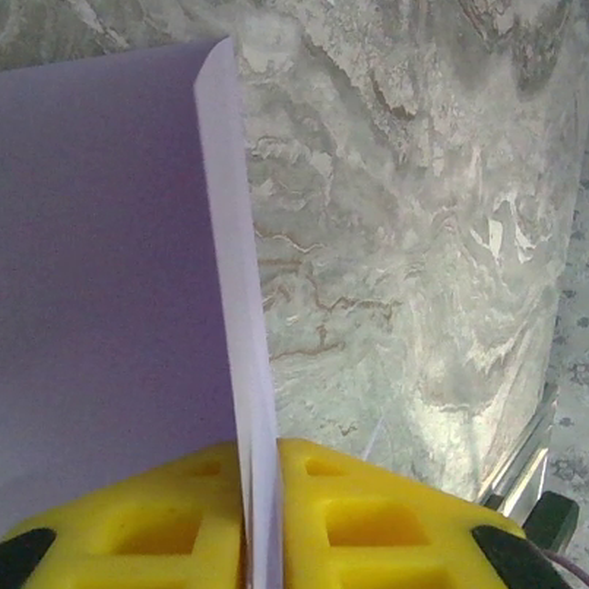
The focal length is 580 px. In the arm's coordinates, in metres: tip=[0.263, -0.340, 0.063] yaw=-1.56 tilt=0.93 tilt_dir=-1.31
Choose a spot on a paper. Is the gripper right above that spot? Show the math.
Paper: pixel (27, 284)
Spot straight below the gripper: (116, 403)
Error right in the image ≈ -0.015 m
Error up in the image ≈ 0.028 m
Image right, in the arm's axes = (cos(yaw), sin(yaw)) = (cos(-1.56), sin(-1.56)) = (0.011, -1.000)
Image up, in the arm's axes = (-sin(yaw), cos(yaw)) = (1.000, 0.011)
Move = error right × image right + error up × image up = -0.015 × (0.011, -1.000) + 0.028 × (1.000, 0.011) = (0.028, 0.015) m
Target = tip + move = (0.263, -0.340) + (0.028, 0.015) = (0.291, -0.325) m
Distance to move = √(0.028² + 0.015²) = 0.032 m
Lined up (within 0.02 m)? 0.032 ≥ 0.02, so no
